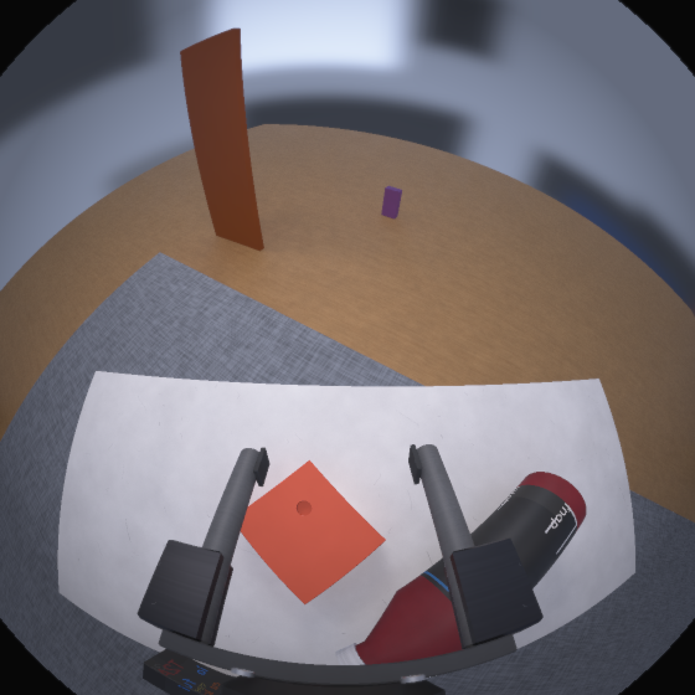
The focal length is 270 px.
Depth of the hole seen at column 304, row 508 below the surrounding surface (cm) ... 0.4 centimetres
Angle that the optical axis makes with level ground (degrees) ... 56°
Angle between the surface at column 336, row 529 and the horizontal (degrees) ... 0°
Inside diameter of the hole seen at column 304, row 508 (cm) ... 1.0 centimetres
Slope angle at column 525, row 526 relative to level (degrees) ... 37°
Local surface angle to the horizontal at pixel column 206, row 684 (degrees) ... 90°
